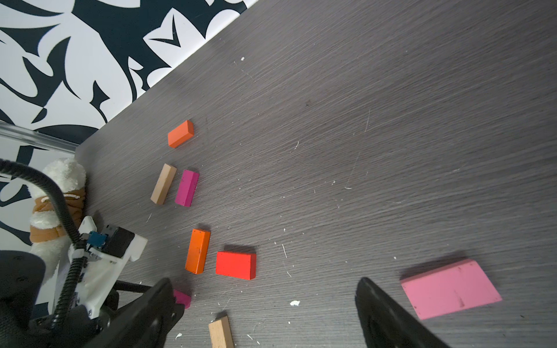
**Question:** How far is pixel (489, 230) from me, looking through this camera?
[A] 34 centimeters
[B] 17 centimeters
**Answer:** [B] 17 centimeters

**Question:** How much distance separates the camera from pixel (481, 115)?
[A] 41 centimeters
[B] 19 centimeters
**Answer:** [B] 19 centimeters

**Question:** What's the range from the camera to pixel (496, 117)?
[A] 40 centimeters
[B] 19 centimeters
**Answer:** [B] 19 centimeters

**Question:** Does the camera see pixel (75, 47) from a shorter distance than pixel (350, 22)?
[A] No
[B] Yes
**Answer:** [A] No

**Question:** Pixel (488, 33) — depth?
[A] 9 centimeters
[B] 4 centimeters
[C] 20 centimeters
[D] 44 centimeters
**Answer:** [C] 20 centimeters

